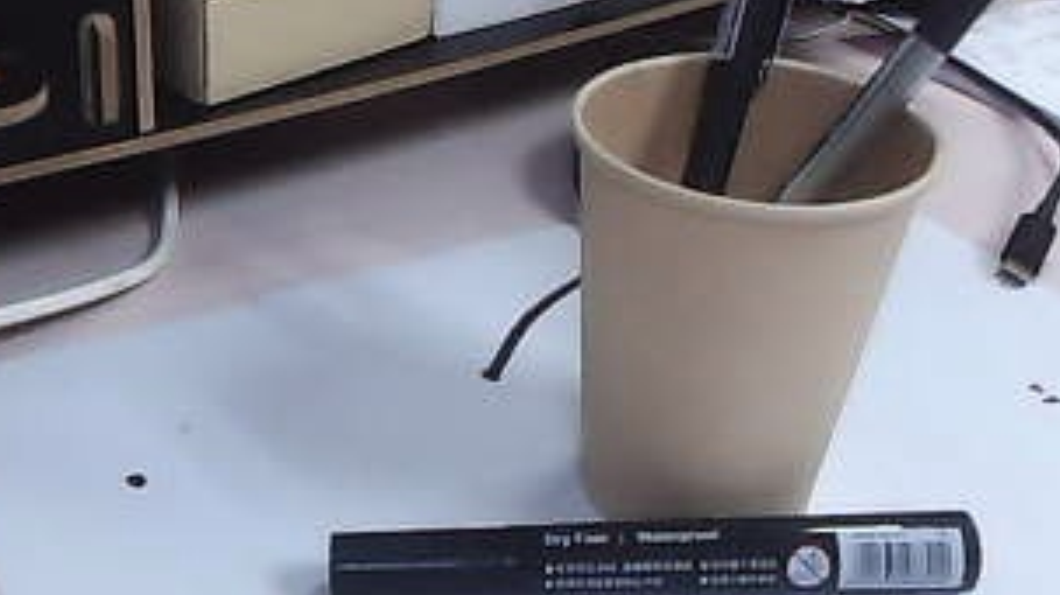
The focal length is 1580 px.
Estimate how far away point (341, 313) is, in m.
0.43
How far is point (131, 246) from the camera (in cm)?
45.7
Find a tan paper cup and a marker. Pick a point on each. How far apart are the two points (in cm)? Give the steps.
Tan paper cup: pixel (729, 306), depth ≈ 31.1 cm
Marker: pixel (729, 558), depth ≈ 33.1 cm
Difference in the image plane ≈ 5.2 cm
Depth difference = 33.1 − 31.1 = 2.0 cm
Distance = √(difference in the image plane² + depth difference²) = √(5.2² + 2.0²) = 5.6 cm
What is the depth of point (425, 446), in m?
0.38
